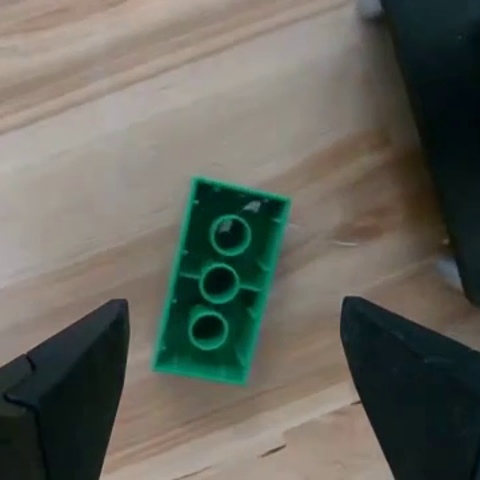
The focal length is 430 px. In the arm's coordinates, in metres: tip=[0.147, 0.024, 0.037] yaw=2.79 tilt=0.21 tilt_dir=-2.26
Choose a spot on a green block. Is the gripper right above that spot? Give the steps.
Green block: pixel (220, 282)
Going straight down, the gripper lands at: (221, 276)
Error right in the image ≈ 0.001 m
Error up in the image ≈ -0.002 m
Image right, in the arm's axes = (cos(yaw), sin(yaw)) = (cos(2.79), sin(2.79)) = (-0.939, 0.344)
Image up, in the arm's axes = (-sin(yaw), cos(yaw)) = (-0.344, -0.939)
Move = error right × image right + error up × image up = 0.001 × (-0.939, 0.344) + (-0.002) × (-0.344, -0.939) = (0.000, 0.002) m
Target = tip + move = (0.147, 0.024) + (0.000, 0.002) = (0.147, 0.026) m
Distance to move = √(0.000² + 0.002²) = 0.002 m
Lined up (within 0.02 m)? 0.002 < 0.02, so yes
